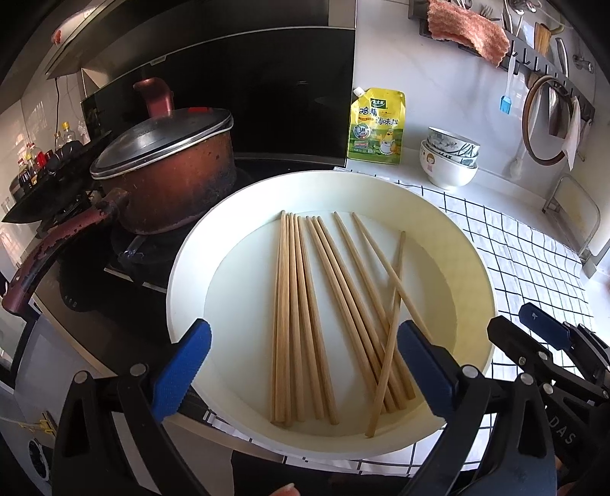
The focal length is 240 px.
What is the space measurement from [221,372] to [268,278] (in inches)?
4.09

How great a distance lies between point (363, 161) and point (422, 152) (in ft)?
0.449

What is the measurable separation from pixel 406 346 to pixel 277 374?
0.109m

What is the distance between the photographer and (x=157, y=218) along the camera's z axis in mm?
209

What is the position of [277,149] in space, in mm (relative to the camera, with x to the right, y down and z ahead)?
(-59, -233, 471)

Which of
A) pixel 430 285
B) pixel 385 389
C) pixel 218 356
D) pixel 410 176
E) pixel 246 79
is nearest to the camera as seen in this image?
pixel 385 389

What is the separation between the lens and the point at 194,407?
0.523ft

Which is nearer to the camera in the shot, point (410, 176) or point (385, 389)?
point (385, 389)

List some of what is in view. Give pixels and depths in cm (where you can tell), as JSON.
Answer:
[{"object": "yellow seasoning pouch", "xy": [377, 126], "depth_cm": 43.6}, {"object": "red-brown pot", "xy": [167, 179], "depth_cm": 18.8}, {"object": "wall rack", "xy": [534, 57]}, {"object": "round white basin", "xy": [473, 260], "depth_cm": 19.0}]

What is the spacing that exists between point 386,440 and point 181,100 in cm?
65.8

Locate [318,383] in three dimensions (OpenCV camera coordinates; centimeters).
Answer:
(1.1, 9.9, 16.2)

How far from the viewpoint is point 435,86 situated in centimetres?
34.7

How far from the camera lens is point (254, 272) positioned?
23.9cm

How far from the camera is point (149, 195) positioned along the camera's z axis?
0.188 m

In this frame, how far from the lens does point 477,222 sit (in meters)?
0.341

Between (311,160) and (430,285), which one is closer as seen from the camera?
(430,285)

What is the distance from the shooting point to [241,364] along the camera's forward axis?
17.5 centimetres

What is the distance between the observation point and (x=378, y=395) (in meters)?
0.144
